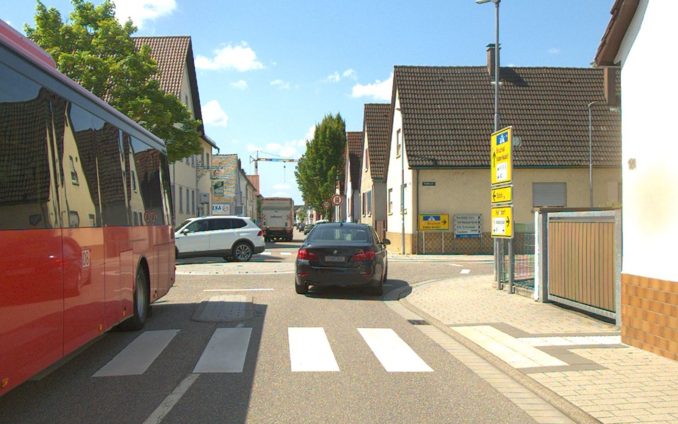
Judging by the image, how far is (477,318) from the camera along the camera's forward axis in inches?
441

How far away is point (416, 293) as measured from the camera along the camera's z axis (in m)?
15.3

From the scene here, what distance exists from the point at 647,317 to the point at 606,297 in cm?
262

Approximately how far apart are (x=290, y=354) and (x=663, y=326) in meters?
4.20

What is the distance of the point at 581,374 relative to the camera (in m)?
7.04

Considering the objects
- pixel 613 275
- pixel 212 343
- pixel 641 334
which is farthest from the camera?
pixel 613 275

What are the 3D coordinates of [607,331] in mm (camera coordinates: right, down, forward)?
(3709, 1562, 9864)

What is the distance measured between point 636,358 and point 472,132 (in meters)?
26.8

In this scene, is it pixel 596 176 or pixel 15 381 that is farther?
pixel 596 176

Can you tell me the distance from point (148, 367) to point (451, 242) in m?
26.0

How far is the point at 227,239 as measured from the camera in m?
26.0

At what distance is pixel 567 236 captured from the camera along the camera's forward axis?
12.4 metres

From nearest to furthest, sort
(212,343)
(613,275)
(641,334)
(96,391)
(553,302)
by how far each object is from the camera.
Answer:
(96,391) < (641,334) < (212,343) < (613,275) < (553,302)

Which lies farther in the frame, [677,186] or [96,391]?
[677,186]

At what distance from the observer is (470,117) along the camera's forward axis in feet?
114

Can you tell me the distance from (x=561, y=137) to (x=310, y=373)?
1159 inches

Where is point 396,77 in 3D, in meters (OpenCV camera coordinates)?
(2.89, -6.39, 36.05)

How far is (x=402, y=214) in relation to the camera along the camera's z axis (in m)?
35.8

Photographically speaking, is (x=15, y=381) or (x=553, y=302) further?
(x=553, y=302)

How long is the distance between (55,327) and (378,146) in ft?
139

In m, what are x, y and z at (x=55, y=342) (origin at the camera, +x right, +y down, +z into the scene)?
(-2.47, 1.08, 6.26)

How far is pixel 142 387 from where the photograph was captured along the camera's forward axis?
265 inches

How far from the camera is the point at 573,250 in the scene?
12.1 m
